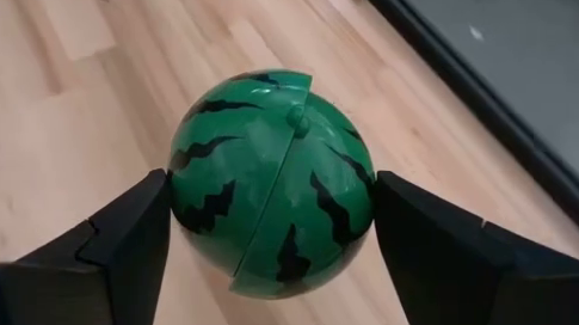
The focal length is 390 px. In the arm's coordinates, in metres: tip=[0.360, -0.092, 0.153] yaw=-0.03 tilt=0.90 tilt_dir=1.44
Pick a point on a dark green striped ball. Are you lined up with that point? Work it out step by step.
Dark green striped ball: at (271, 181)
Where the gripper would land if it went straight down: (281, 188)
Offset right in the image ≈ -0.007 m
Offset up in the image ≈ -0.006 m
Image right, in the arm's axes = (cos(yaw), sin(yaw)) = (cos(-0.03), sin(-0.03)) = (1.000, -0.030)
Image up, in the arm's axes = (-sin(yaw), cos(yaw)) = (0.030, 1.000)
Move = offset right × image right + offset up × image up = -0.007 × (1.000, -0.030) + (-0.006) × (0.030, 1.000) = (-0.007, -0.006) m
Target = tip + move = (0.360, -0.092) + (-0.007, -0.006) = (0.353, -0.098) m
Length of the move = √((-0.007)² + (-0.006)²) = 0.009 m
Lined up (within 0.02 m)? 0.009 < 0.02, so yes
